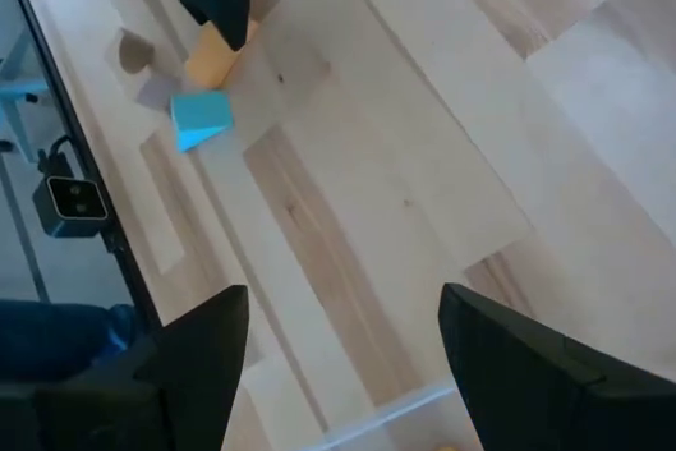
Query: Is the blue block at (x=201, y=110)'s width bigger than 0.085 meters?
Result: Nope
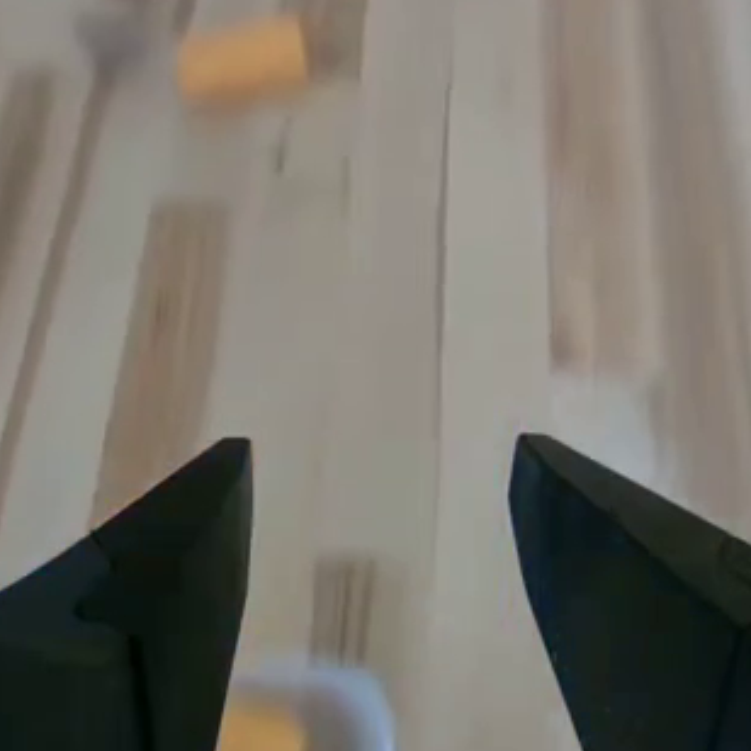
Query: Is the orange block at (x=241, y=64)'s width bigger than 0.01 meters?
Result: Yep
